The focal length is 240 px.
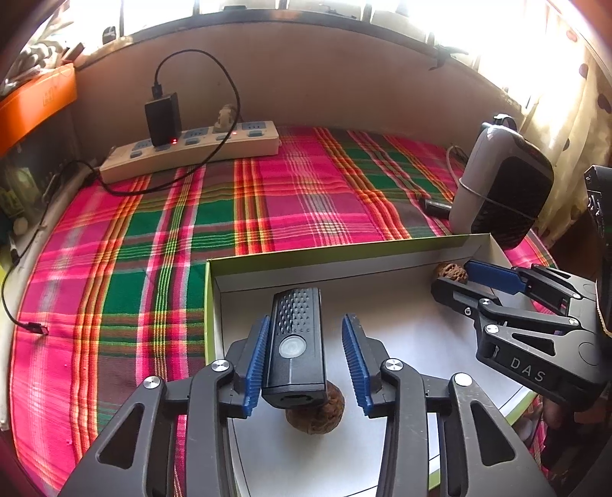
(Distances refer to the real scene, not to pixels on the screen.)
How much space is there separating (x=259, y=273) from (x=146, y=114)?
0.261 metres

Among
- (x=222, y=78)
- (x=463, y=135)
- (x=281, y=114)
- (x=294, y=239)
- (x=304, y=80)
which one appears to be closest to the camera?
(x=294, y=239)

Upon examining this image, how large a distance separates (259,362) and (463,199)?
22.5 centimetres

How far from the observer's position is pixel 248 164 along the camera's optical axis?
0.858 ft

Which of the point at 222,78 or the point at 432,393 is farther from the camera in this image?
the point at 222,78

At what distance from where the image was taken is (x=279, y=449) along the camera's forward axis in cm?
9.4

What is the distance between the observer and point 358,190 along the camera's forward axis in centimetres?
25.1

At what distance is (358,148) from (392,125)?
144mm

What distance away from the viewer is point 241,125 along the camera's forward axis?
0.288 m

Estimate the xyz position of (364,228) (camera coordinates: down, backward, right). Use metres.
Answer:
(-0.029, -0.208, 0.053)

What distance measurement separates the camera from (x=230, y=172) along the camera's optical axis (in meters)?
0.248

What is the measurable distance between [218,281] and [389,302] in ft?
0.383

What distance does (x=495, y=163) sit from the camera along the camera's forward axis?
5.66 inches

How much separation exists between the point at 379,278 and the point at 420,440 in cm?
13.6

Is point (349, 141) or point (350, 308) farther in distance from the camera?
point (349, 141)

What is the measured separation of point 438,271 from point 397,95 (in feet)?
1.218

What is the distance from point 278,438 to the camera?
98 millimetres

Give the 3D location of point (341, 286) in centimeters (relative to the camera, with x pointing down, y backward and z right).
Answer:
(1.8, -16.3, 2.5)

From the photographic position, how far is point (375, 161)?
30.9 cm

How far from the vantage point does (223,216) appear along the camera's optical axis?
19.9cm

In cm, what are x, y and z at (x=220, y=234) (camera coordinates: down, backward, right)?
(-2.1, -18.5, -7.1)

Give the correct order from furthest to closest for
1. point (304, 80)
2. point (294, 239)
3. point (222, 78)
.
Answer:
point (304, 80) > point (222, 78) > point (294, 239)
